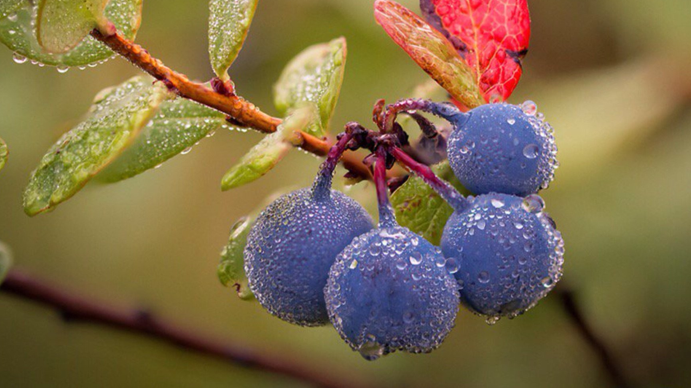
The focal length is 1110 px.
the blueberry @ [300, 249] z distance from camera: 3.0in
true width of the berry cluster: 0.9in
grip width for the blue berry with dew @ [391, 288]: 0.3in
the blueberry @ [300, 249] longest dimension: 0.4in
